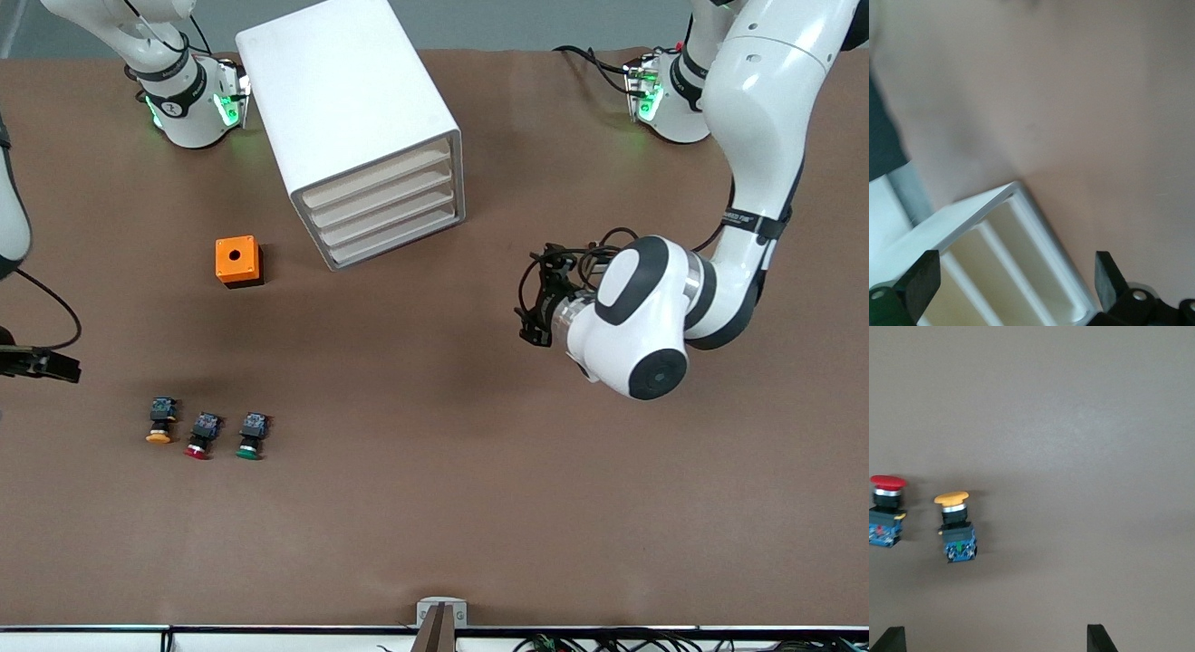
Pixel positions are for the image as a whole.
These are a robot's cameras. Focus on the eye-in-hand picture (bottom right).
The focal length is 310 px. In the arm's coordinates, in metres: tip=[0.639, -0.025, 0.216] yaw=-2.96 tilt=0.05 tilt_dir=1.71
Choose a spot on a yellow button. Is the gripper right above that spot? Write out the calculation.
Yellow button: at (955, 528)
Where the gripper would land: (1006, 538)
Gap right in the picture ≈ -0.057 m
Gap up in the picture ≈ 0.020 m
Picture right, in the arm's axes = (cos(yaw), sin(yaw)) = (cos(-2.96), sin(-2.96)) = (-0.984, -0.181)
Picture up, in the arm's axes = (-sin(yaw), cos(yaw)) = (0.181, -0.984)
Move = gap right × picture right + gap up × picture up = -0.057 × (-0.984, -0.181) + 0.020 × (0.181, -0.984) = (0.060, -0.009) m
Target = tip + move = (0.639, -0.025) + (0.060, -0.009) = (0.699, -0.034) m
Distance to move = √(0.060² + (-0.009)²) = 0.061 m
Lined up (within 0.02 m)? 0.061 ≥ 0.02, so no
